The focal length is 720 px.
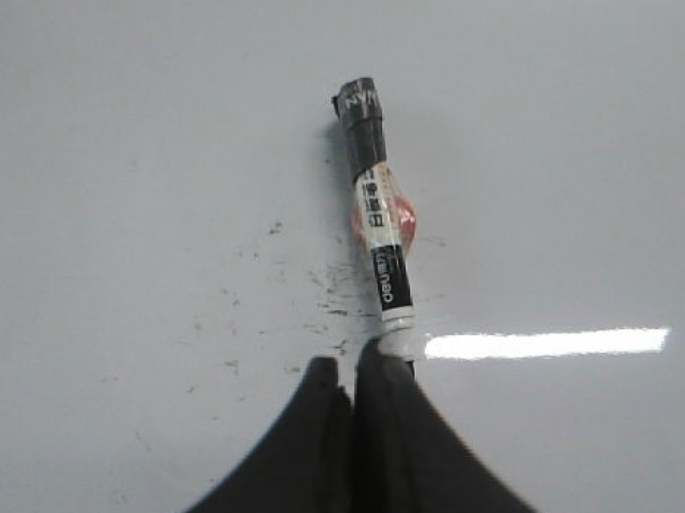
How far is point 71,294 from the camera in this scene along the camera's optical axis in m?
0.347

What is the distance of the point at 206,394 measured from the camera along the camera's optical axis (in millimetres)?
334

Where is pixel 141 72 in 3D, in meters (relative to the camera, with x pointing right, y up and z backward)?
(-0.102, 0.094, -0.370)

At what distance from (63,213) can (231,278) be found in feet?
0.292

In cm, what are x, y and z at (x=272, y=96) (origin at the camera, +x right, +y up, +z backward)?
(-3.5, 8.1, -36.3)

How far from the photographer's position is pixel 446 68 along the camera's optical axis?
36.1 centimetres

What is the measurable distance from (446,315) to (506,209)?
5.9 cm

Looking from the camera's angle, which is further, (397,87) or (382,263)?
(397,87)

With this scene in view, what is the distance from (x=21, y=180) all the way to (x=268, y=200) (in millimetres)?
123

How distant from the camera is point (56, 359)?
341mm

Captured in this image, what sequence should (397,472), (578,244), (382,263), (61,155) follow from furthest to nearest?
1. (61,155)
2. (578,244)
3. (382,263)
4. (397,472)

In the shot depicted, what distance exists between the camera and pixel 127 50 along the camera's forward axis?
14.70 inches

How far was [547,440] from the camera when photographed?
0.321m

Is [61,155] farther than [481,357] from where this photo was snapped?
Yes

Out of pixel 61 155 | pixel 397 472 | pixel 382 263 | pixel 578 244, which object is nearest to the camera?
pixel 397 472

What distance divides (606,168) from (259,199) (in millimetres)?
169

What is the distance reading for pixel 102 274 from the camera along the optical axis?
1.143 ft

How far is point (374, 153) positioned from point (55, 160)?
0.161 metres

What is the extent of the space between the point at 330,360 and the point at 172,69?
0.924 ft

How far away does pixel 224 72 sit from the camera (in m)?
0.368

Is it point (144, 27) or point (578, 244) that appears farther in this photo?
point (144, 27)

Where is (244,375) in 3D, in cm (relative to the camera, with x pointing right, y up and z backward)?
(-4.5, -5.5, -33.5)

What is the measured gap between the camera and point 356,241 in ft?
1.132
